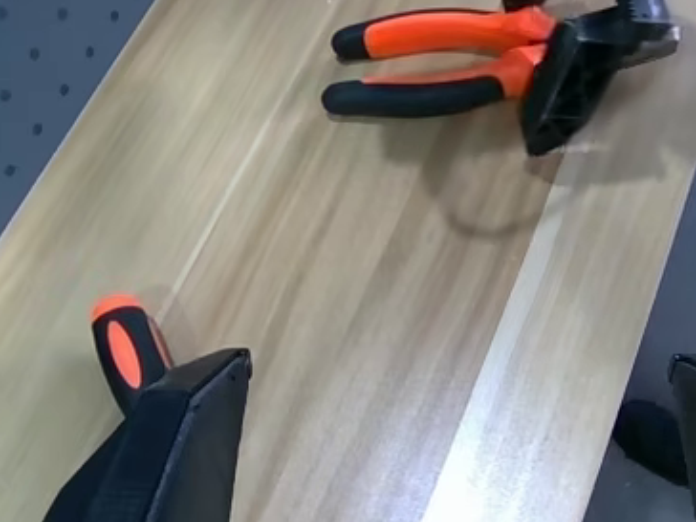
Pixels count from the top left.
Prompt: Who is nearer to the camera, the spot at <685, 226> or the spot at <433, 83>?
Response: The spot at <433, 83>, I think.

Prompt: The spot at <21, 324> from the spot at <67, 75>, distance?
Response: The distance is about 12.3 centimetres.

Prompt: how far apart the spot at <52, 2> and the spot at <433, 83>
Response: The distance is about 17.8 centimetres.

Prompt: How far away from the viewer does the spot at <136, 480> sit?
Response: Somewhere near 8.8 centimetres.

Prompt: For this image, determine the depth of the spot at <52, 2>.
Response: I'd say 36.7 centimetres.

